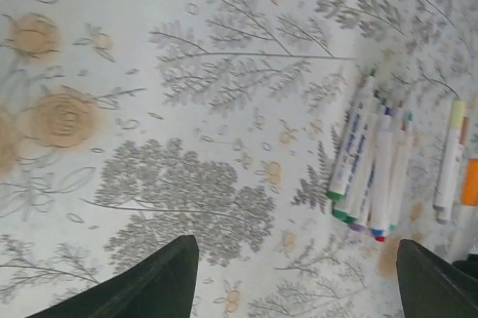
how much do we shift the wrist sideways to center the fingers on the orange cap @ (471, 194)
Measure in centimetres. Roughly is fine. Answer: That's 21 centimetres right.
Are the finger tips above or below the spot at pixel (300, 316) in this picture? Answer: In the picture, the finger tips are above the spot at pixel (300, 316).
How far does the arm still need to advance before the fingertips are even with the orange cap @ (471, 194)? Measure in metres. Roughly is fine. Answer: 0.26 metres.
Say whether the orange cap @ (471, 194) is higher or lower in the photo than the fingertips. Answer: In the photo, the orange cap @ (471, 194) appears higher than the fingertips.
